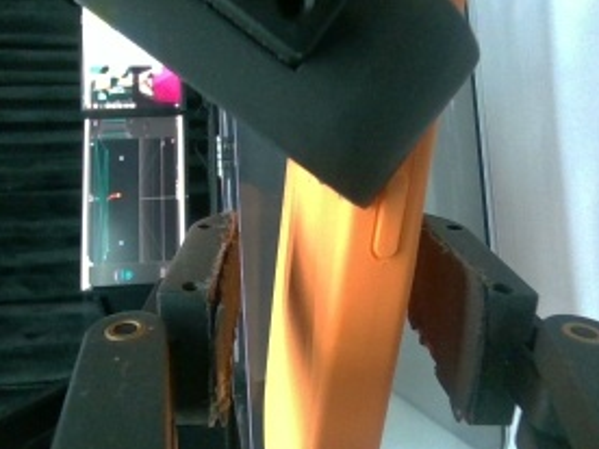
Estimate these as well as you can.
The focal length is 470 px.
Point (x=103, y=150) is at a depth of 1.62 m.
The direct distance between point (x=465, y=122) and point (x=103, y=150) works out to 1.62 m.
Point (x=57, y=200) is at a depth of 1.95 m.
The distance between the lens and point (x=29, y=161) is 1.95 m.
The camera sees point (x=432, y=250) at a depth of 0.09 m.
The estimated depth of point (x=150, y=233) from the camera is 1.60 m.
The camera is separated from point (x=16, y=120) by 1.95 m.
